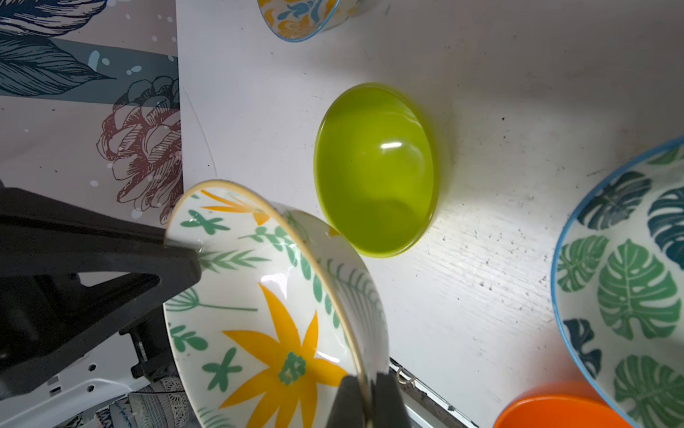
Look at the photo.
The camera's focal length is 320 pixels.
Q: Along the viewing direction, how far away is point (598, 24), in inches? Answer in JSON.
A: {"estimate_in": 6.3}
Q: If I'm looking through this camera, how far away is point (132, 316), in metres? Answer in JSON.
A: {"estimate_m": 0.133}
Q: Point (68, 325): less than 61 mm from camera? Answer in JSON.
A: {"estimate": false}
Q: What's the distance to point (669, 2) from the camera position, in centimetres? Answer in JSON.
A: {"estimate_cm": 14.0}
